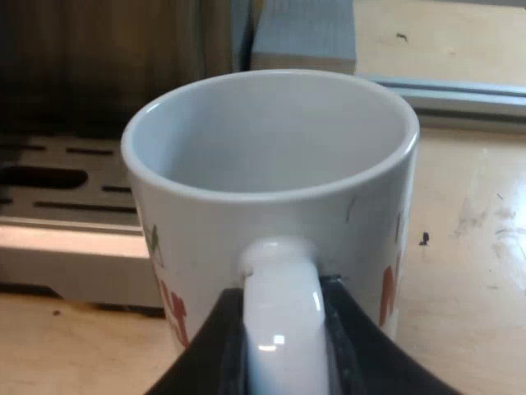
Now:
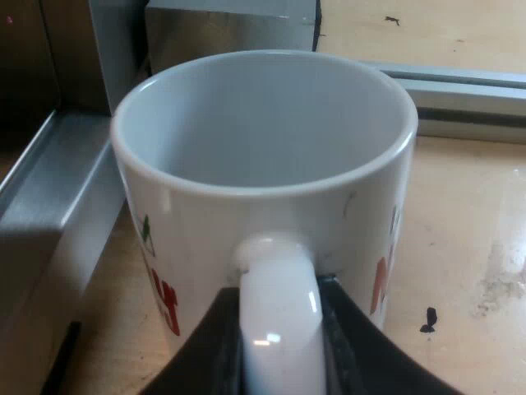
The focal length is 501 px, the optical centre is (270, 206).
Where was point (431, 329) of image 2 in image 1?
[426, 244]
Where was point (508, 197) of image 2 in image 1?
[478, 167]
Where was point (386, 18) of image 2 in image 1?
[397, 35]
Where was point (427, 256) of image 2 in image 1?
[424, 204]
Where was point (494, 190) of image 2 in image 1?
[469, 163]
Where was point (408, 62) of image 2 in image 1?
[413, 71]
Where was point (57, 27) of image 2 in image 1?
[210, 68]
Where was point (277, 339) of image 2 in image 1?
moved
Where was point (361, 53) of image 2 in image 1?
[378, 65]
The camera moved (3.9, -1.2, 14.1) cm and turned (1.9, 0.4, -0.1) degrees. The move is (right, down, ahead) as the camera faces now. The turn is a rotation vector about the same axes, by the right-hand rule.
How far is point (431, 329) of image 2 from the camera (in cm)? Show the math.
Match in image 1: (426, 244)
Lens distortion: small
Corrected for the turn = (426, 244) rotated by (-1.9, -0.4, 0.1) degrees = (423, 261)
Shift in y = 261 - 329 = -68 px
Pixels from centre = 261 - 206 = 55 px
Depth = (focal length * move down - pixels from centre * move ahead) / shift = (501 * (-1.2) - 55 * 14.1) / (-68) = (-601.2 - 775.5) / (-68) = -1376.7 / (-68) = 20.2 cm
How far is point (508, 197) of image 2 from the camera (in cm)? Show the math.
Match in image 1: (478, 167)
Lens distortion: small
Corrected for the turn = (478, 167) rotated by (-1.9, -0.4, 0.1) degrees = (474, 184)
Shift in x = 474 - 508 = -34 px
Pixels from centre = 474 - 270 = 204 px
Depth = (focal length * move right - pixels from centre * move ahead) / shift = (501 * 3.9 - 204 * 14.1) / (-34) = (1953.9 - 2876.4) / (-34) = -922.5 / (-34) = 27.1 cm
